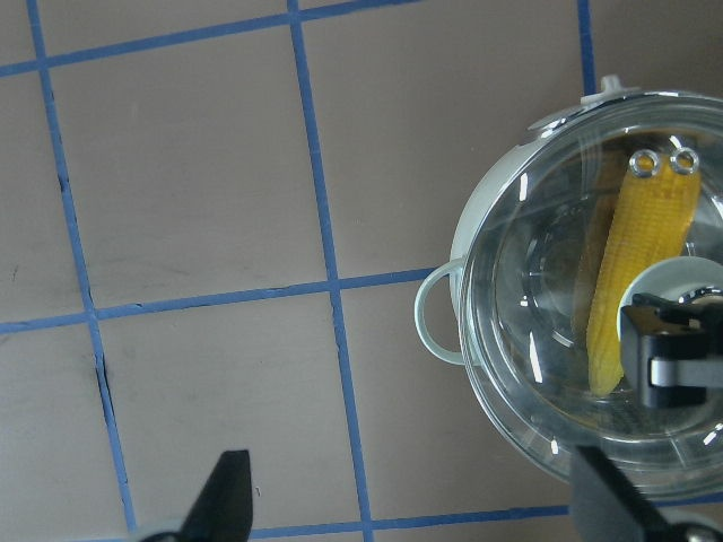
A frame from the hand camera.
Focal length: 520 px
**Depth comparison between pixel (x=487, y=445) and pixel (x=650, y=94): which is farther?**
pixel (x=487, y=445)

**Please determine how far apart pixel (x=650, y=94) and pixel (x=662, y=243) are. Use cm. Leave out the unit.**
10.2

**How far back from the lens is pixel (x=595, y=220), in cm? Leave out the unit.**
41.4

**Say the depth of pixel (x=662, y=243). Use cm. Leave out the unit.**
35.8

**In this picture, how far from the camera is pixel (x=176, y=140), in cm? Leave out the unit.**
47.6

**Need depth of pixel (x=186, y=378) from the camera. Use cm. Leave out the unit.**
50.2

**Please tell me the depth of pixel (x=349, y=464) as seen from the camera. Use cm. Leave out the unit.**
49.8

